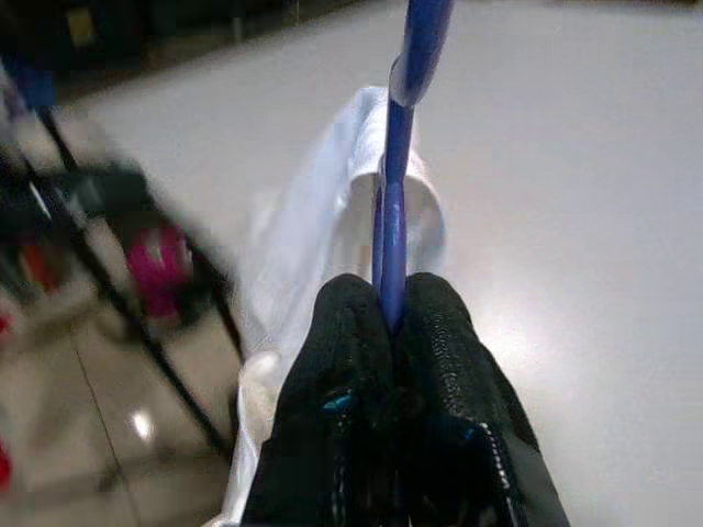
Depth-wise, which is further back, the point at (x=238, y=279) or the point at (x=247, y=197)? point at (x=247, y=197)
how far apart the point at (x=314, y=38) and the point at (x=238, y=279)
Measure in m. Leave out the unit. 0.674
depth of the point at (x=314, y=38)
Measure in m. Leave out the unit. 0.828
